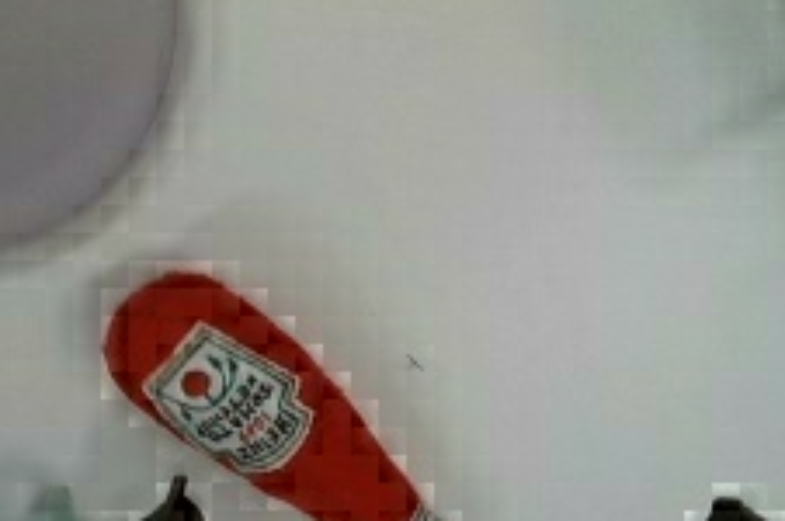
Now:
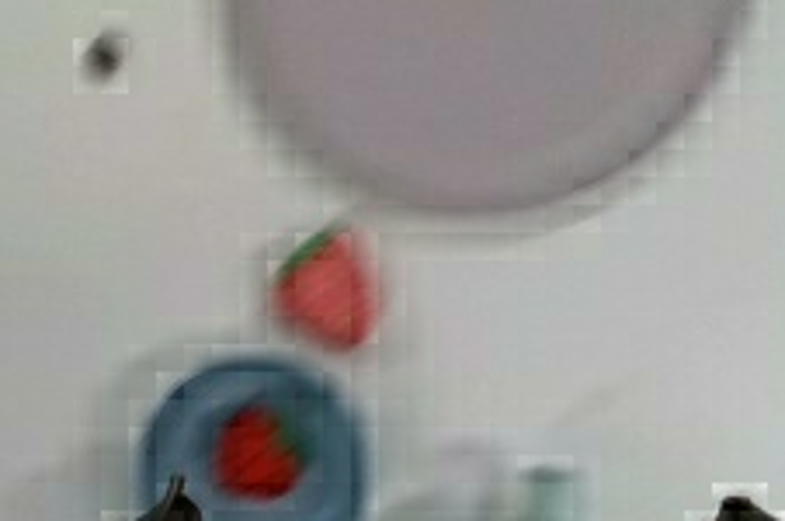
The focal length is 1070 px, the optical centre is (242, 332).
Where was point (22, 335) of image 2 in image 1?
[550, 288]
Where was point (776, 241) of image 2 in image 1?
out of view
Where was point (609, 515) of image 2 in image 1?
out of view
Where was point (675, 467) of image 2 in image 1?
out of view
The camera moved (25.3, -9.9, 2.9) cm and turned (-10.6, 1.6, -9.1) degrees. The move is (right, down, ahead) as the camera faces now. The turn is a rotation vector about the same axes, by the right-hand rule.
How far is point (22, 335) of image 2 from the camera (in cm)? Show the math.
Match in image 1: (550, 288)
Lens distortion: small
With the camera's turn undone = (550, 288) rotated by (10.6, -1.6, 9.1) degrees = (543, 136)
Shift in x = 543 − 22 = 521 px
Pixels from centre = 543 − 242 = 301 px
Depth = (focal length × move right − pixels from centre × move ahead) / shift = (1070 × 25.3 − 301 × 2.9) / 521 = (27071 − 872.9) / 521 = 26198.1 / 521 = 50.3 cm
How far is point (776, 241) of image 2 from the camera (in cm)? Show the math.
Match in image 1: out of view, so can't triangulate
Estimated depth ≈ 50.7 cm
